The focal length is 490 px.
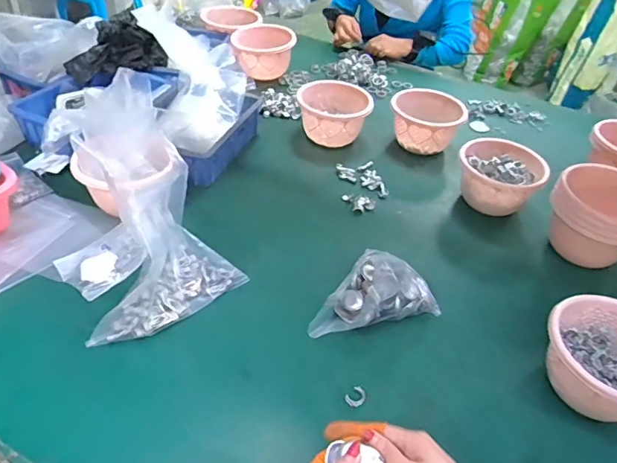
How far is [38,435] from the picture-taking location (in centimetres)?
51.2

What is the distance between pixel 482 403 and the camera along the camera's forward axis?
0.587 metres

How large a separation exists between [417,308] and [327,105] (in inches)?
23.95

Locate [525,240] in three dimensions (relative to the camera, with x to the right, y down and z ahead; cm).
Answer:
(38.2, 1.6, 84.6)

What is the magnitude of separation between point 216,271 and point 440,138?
549 millimetres

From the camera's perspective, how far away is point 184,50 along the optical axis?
3.857 ft

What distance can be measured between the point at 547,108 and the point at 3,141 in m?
1.212

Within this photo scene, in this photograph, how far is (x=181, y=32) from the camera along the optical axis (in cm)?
118.7

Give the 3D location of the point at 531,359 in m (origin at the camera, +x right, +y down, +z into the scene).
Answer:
(0.300, 0.171, 0.646)

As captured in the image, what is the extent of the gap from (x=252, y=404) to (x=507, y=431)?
0.972 ft

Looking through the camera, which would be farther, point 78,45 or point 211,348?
point 78,45

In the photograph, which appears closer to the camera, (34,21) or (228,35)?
(34,21)

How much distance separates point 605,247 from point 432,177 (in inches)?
14.06

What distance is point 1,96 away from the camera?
35.90 inches

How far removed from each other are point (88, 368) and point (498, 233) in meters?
0.664

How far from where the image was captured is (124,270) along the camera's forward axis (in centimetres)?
62.6

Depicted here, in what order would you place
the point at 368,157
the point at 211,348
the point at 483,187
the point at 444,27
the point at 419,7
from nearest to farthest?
the point at 419,7 < the point at 211,348 < the point at 483,187 < the point at 368,157 < the point at 444,27

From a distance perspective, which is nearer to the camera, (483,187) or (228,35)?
(483,187)

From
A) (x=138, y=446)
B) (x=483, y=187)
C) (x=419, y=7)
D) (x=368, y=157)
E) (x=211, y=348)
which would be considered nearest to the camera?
(x=419, y=7)

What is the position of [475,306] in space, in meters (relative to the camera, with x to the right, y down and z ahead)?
(0.244, 0.109, 0.706)

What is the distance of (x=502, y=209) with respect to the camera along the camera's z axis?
0.844 metres

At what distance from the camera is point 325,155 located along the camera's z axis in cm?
98.6

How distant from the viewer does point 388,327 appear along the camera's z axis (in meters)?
0.663
